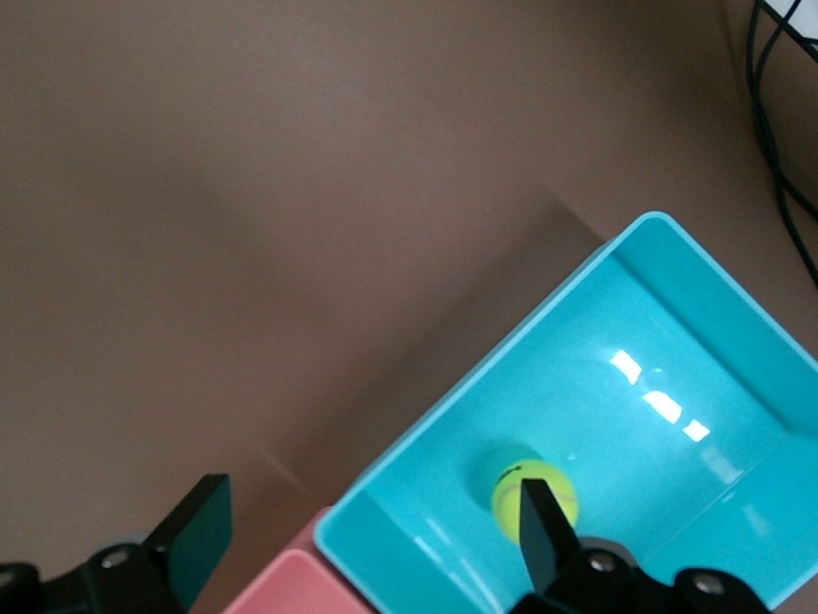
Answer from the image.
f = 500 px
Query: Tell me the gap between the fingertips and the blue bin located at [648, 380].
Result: About 12.8in.
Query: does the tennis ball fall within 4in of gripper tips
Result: no
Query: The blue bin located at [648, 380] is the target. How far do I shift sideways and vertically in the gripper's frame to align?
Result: 8.3in right; 1.1in down.
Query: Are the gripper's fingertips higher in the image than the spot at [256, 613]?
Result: Yes.
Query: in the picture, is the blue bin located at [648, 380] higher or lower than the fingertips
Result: Higher.
